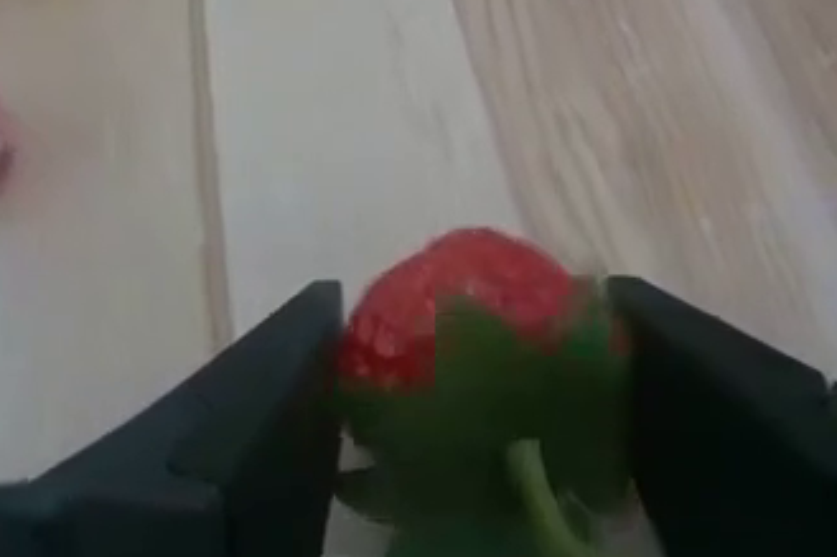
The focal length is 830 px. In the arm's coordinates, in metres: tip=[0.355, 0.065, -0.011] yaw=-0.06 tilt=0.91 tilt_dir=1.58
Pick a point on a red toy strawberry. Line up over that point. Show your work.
Red toy strawberry: at (471, 336)
Where the gripper would land: (479, 308)
Gap right in the image ≈ -0.001 m
Gap up in the image ≈ -0.011 m
Image right, in the arm's axes = (cos(yaw), sin(yaw)) = (cos(-0.06), sin(-0.06)) = (0.998, -0.060)
Image up, in the arm's axes = (-sin(yaw), cos(yaw)) = (0.060, 0.998)
Move = gap right * image right + gap up * image up = -0.001 * (0.998, -0.060) + (-0.011) * (0.060, 0.998) = (-0.002, -0.011) m
Target = tip + move = (0.355, 0.065) + (-0.002, -0.011) = (0.353, 0.054) m
Length of the move = sqrt((-0.002)^2 + (-0.011)^2) = 0.011 m
Lined up already (within 0.02 m)? 0.011 < 0.02, so yes
